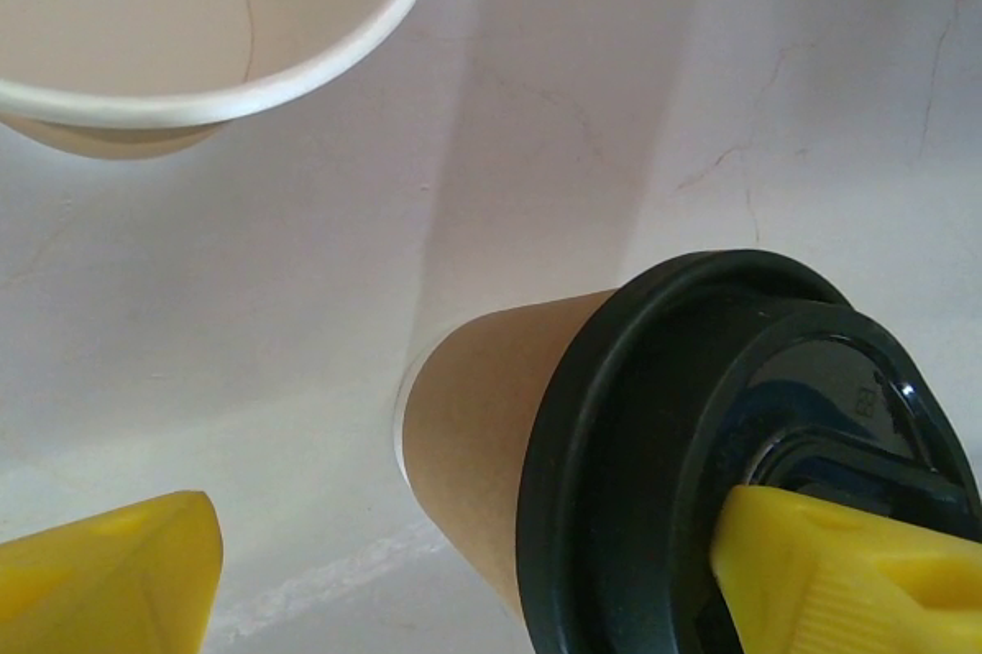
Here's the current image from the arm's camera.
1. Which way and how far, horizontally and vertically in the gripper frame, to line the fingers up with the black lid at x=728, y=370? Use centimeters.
3.6 to the right and 2.3 up
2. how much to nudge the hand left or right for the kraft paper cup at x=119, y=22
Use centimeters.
7.9 to the left
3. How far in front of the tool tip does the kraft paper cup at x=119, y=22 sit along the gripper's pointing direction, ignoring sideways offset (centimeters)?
8.8
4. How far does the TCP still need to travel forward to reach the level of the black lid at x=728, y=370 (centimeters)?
0.6
